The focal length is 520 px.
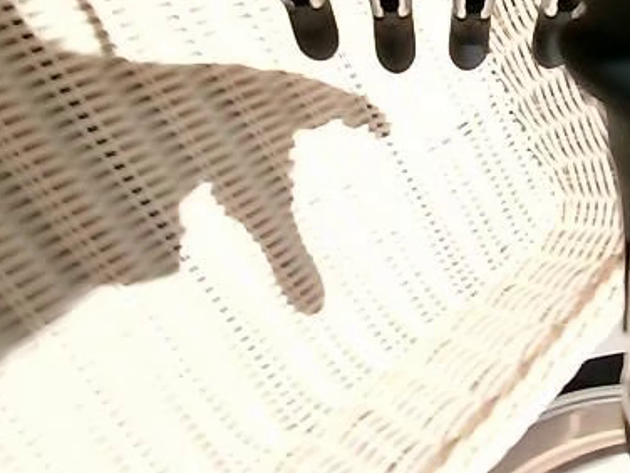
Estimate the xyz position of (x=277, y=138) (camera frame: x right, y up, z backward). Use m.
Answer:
(-0.015, 0.041, -0.223)

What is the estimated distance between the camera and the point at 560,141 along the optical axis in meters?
0.26

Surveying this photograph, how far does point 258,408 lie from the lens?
0.22 metres

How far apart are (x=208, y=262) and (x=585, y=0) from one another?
7.07 inches

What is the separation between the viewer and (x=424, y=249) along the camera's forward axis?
9.71 inches

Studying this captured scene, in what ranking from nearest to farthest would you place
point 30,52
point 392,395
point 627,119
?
point 627,119
point 30,52
point 392,395

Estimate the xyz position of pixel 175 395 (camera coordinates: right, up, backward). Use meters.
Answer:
(-0.051, -0.059, -0.213)

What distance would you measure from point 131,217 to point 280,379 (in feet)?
0.28

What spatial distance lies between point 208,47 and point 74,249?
0.09 meters

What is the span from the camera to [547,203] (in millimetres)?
270

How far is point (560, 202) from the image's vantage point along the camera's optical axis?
0.27 m

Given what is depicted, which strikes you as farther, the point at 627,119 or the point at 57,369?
the point at 57,369

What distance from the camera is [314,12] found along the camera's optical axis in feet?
0.44

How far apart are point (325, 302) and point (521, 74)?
0.15m

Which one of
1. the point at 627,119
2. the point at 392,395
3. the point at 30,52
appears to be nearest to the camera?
the point at 627,119

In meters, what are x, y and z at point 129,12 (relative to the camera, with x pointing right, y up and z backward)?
(-0.067, 0.083, -0.205)

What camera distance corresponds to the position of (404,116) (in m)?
0.24

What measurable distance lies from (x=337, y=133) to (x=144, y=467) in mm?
148

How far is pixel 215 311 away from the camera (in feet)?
0.71

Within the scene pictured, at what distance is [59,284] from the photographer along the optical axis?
0.658 feet

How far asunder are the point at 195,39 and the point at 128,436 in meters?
0.15

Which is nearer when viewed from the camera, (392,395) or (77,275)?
(77,275)

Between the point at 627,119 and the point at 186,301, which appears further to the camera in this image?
the point at 186,301
